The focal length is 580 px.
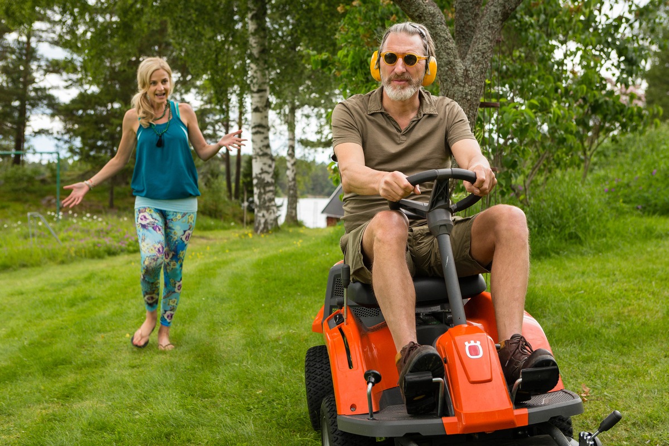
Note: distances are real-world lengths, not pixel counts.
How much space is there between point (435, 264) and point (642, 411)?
1329 mm

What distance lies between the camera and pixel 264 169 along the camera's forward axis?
39.3 feet

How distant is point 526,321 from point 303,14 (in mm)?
8874

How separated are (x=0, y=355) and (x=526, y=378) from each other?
3.94 meters

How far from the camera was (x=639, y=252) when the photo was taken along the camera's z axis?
554cm

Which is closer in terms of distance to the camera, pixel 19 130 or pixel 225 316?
pixel 225 316

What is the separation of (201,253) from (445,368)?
25.9 ft

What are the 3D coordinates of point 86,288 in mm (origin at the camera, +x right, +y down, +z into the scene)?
(-2876, 758, 6715)

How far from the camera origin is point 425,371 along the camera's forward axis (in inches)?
68.8

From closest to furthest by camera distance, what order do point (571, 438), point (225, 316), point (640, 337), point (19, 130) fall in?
point (571, 438) → point (640, 337) → point (225, 316) → point (19, 130)

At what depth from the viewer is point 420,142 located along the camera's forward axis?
262cm

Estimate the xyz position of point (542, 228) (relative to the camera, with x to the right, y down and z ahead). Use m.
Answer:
(2.12, 0.06, 5.93)

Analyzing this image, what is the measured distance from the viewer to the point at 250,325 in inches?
180

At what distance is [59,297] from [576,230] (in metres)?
5.53

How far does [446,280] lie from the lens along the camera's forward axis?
2.01 meters

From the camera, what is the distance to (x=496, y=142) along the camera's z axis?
485 cm

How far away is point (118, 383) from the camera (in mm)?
3498

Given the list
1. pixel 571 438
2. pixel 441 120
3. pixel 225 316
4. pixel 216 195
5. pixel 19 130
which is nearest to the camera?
pixel 571 438

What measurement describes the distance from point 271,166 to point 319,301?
741 cm

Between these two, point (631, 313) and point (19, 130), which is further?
point (19, 130)

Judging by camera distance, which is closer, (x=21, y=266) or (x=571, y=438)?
(x=571, y=438)

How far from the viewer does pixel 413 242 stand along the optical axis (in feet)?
7.61

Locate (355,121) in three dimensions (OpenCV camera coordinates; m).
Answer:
(0.10, -0.46, 2.63)
